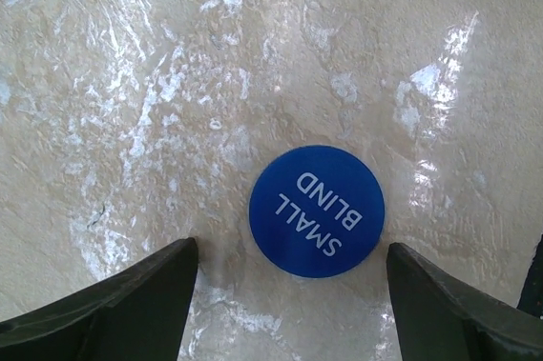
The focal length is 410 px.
[request] Hey, how wide's the blue disc?
A) 21 mm
B) 32 mm
C) 48 mm
[reply] C
[request] What's the distance to the blue disc from the camera position?
A) 148 mm
B) 295 mm
[reply] A
